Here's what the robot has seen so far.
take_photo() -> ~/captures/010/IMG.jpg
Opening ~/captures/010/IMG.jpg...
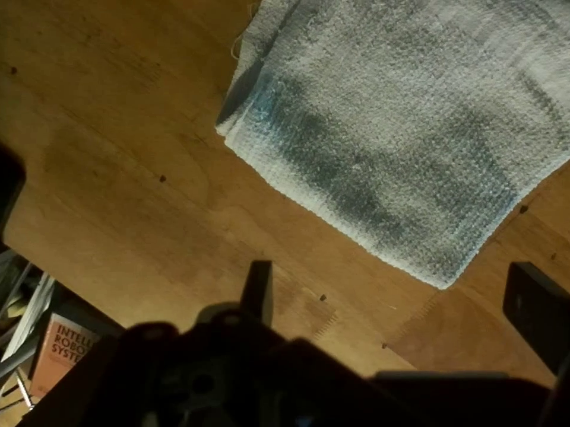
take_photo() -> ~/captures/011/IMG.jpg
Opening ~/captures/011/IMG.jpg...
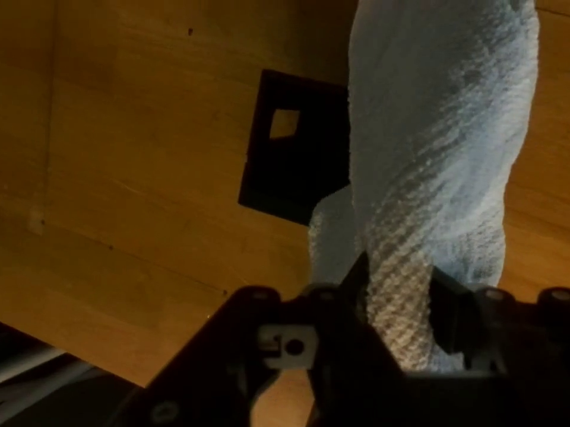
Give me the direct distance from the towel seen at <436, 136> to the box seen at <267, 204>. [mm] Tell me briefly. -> Just about 269 millimetres.
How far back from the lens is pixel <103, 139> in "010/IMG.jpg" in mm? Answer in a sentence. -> Its depth is about 354 millimetres.
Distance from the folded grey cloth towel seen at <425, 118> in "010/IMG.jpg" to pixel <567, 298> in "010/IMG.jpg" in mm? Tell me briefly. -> ~166 millimetres
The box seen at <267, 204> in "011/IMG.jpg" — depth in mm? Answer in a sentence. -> The box seen at <267, 204> in "011/IMG.jpg" sits about 403 millimetres away.
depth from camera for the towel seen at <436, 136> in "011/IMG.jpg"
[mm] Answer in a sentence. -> Its depth is about 143 millimetres.
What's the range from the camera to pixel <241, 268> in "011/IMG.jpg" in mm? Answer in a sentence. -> I'd estimate 428 millimetres.
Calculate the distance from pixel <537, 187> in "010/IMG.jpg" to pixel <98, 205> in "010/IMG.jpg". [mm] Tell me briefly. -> Around 341 millimetres.
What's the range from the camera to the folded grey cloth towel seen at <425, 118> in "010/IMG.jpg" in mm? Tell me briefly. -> Approximately 266 millimetres.
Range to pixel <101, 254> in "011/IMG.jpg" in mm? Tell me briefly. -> Looks like 480 millimetres.
